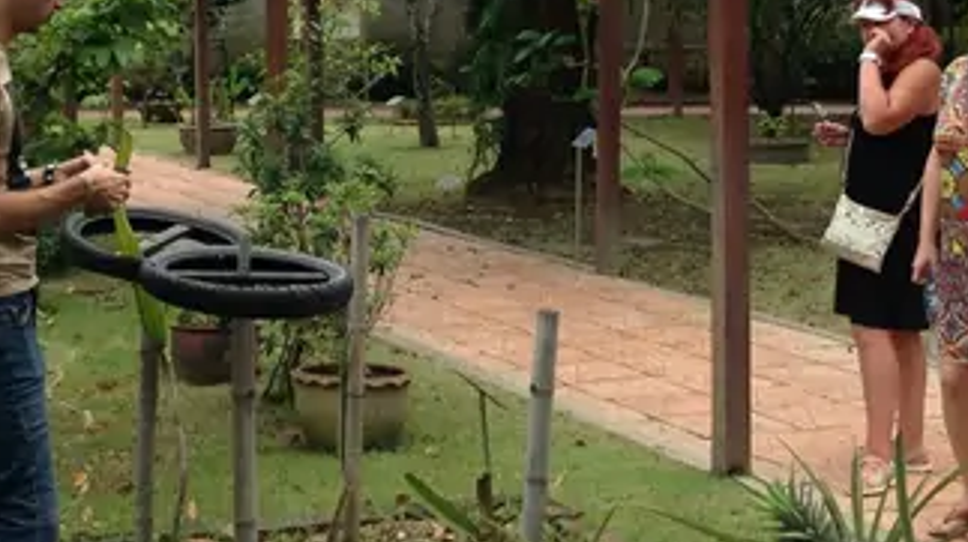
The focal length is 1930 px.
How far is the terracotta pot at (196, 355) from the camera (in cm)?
814.8
